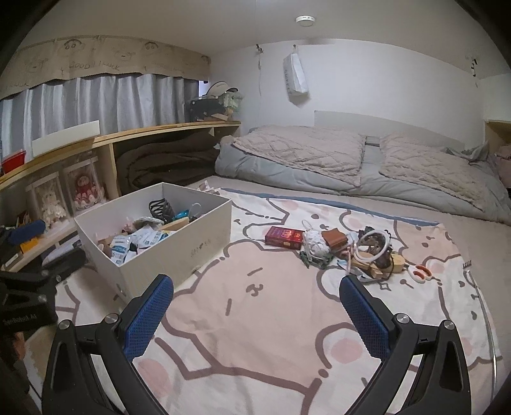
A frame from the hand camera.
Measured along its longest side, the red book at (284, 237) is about 3.5 in.
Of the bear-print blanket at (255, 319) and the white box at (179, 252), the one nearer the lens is the bear-print blanket.
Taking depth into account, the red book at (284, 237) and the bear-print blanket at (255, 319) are 8.9 in apart.
